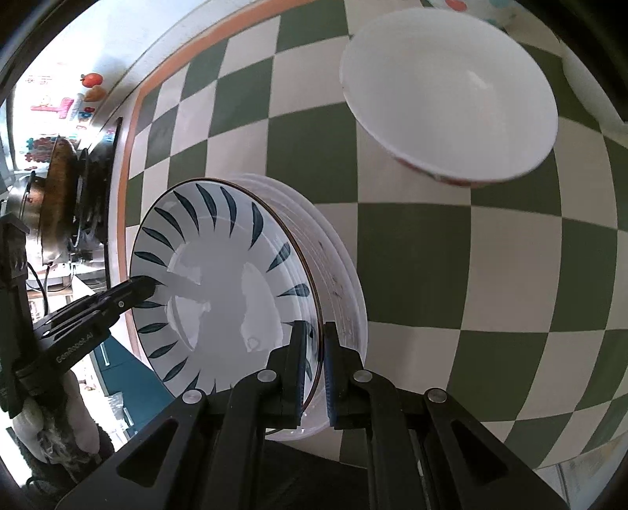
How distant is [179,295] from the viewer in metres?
0.176

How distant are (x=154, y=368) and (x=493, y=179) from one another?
0.852 ft

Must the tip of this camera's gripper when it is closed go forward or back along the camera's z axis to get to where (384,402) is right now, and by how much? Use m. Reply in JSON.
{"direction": "back", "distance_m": 0.067}

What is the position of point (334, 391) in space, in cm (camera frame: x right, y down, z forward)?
(0.6, 4.0, 7.1)

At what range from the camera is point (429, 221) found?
137 millimetres

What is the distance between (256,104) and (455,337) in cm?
24.3

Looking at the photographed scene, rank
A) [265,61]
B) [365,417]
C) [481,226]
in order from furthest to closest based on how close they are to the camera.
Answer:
[265,61]
[481,226]
[365,417]

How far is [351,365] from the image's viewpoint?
0.085 meters

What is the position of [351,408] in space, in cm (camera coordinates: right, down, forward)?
(1.1, 4.4, 6.6)

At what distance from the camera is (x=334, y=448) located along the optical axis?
0.601 ft

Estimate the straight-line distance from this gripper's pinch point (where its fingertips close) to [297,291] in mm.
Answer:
26

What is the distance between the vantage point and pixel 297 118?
16.3 centimetres

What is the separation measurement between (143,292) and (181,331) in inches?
1.83

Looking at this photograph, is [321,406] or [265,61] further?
[265,61]

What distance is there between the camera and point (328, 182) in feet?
0.526

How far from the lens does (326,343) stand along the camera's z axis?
0.099 m

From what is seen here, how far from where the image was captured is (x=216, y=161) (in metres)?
0.200

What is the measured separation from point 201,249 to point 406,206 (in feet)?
0.466

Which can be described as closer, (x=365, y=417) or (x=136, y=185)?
(x=365, y=417)

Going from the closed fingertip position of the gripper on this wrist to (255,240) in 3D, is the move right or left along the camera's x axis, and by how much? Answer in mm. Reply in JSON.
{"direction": "left", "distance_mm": 38}

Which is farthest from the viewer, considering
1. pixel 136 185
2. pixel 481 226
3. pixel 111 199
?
pixel 111 199

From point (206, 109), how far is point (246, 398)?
0.884 feet

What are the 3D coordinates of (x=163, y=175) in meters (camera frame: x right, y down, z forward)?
(-0.185, -0.113, 0.239)

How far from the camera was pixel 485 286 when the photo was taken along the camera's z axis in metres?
0.126

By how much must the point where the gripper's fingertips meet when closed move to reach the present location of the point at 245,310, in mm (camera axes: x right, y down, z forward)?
(-48, -8, 27)

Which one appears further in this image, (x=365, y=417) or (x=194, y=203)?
(x=194, y=203)

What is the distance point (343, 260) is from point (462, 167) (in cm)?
7.3
